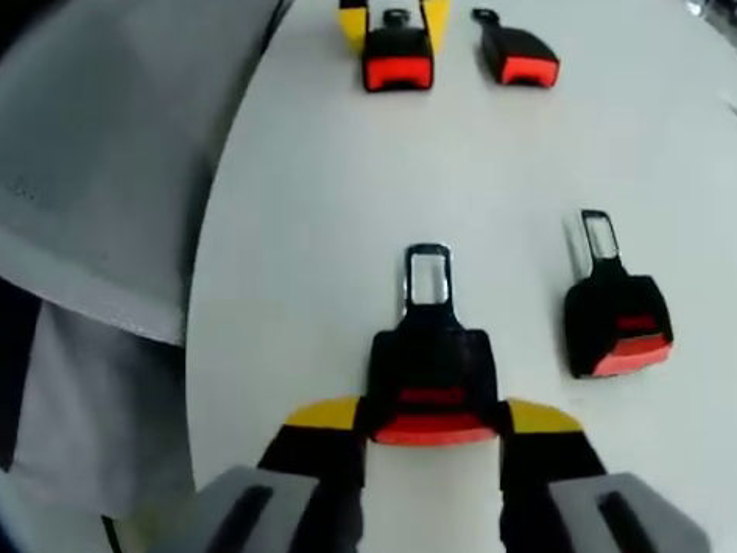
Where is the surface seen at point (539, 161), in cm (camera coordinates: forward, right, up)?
(17.2, 10.3, 7.0)

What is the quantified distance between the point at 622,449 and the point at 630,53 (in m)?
0.41

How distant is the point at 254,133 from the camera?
20.5 centimetres

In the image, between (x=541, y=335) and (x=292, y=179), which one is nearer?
(x=541, y=335)

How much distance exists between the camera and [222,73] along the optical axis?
23.8cm

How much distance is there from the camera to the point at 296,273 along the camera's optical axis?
0.16 m

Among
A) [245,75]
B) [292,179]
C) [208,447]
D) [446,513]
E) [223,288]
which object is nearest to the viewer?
[446,513]

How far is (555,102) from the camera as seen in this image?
0.19 metres

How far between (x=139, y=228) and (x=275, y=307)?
9.8 cm

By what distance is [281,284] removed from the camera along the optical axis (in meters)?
0.16

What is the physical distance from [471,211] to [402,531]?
0.16 meters

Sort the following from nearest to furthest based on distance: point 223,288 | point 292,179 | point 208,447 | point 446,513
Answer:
point 446,513 < point 208,447 < point 223,288 < point 292,179

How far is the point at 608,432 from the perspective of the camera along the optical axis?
11.4 centimetres

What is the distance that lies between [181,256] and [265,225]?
2.45 inches

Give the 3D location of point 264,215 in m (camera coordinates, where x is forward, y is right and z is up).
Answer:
(0.178, -0.060, 0.033)

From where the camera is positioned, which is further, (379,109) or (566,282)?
(379,109)

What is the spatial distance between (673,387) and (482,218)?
0.485ft

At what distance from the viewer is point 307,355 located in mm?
147

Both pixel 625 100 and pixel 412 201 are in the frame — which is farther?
pixel 625 100

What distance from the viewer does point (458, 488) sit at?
11.8 centimetres

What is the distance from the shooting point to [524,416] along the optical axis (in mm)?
88

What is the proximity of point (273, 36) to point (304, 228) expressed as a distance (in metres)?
0.25

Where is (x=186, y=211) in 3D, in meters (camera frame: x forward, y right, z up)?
(0.194, -0.124, 0.041)
